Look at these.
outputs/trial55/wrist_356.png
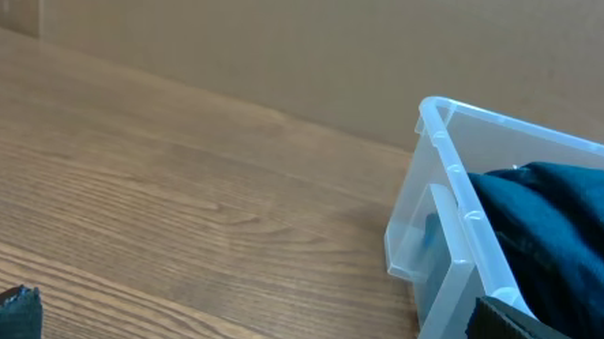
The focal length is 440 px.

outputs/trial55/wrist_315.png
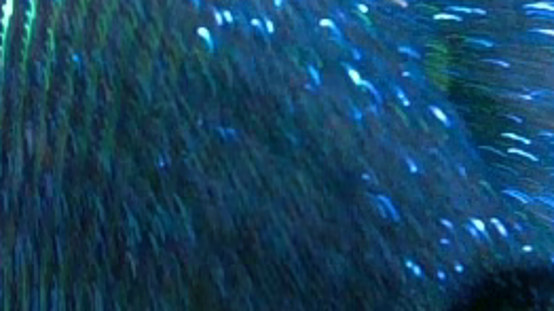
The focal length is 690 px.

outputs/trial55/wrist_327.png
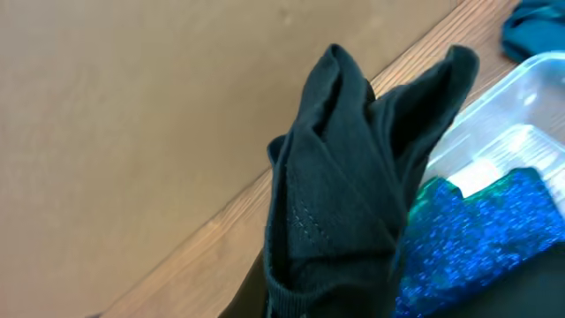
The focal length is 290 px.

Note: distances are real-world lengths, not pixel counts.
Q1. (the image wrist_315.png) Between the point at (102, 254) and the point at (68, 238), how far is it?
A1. 0.5 centimeters

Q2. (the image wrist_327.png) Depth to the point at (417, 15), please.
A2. 44.3 centimeters

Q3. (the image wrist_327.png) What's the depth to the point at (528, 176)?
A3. 32.8 centimeters

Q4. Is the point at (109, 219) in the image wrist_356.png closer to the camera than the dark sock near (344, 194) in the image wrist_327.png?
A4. no

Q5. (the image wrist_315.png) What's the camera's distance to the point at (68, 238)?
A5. 8.5 centimeters

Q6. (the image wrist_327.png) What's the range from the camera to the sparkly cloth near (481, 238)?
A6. 29.9 centimeters

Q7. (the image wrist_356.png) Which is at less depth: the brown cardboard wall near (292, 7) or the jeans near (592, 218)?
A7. the jeans

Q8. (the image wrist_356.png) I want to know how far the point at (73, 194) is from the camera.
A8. 35.3 centimeters

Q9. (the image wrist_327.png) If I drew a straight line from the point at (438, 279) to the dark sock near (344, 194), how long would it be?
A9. 29.6 centimeters

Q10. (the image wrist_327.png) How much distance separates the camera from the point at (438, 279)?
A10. 30.5 centimeters

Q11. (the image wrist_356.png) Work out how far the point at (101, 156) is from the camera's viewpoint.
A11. 40.8 centimeters

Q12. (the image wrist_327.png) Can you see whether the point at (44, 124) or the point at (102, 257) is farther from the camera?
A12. the point at (102, 257)

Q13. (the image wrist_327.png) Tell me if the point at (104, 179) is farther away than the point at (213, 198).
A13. no

